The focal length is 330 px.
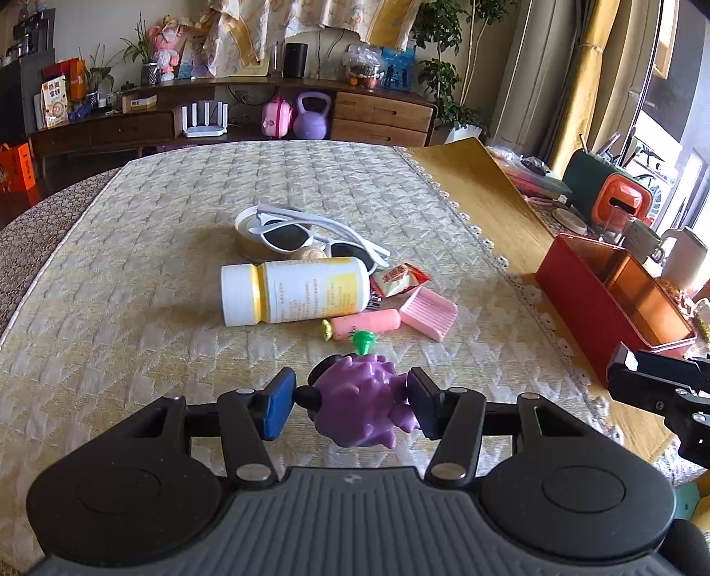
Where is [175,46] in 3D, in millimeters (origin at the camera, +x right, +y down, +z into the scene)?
(-1007, -1425, 1293)

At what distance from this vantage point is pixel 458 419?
0.082m

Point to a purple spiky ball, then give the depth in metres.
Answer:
(360, 408), 0.133 metres

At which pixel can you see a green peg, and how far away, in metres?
[364,341], 0.238 metres

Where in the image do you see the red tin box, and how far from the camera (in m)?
(613,306), 0.245 m

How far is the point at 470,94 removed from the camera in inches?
61.37

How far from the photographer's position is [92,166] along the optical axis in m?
1.433

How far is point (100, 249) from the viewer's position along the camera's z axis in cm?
28.2

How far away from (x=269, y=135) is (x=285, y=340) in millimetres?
1597

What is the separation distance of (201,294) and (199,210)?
0.499 ft

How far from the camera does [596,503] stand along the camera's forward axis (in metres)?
0.040

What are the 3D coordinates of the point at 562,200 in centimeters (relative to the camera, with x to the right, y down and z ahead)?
(45.9, -20.6, 59.7)

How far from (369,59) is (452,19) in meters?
0.506

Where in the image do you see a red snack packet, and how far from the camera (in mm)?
(400, 279), 286 mm

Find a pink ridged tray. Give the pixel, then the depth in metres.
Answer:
(428, 313), 0.283 metres

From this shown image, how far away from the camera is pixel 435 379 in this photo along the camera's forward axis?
0.768 feet

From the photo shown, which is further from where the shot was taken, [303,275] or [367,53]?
[367,53]

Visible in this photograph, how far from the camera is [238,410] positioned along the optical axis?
8.6 cm

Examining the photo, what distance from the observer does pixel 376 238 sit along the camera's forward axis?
1.198 feet

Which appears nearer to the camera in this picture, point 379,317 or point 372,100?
point 379,317

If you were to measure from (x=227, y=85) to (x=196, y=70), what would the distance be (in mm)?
325

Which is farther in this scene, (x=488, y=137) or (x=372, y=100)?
(x=488, y=137)
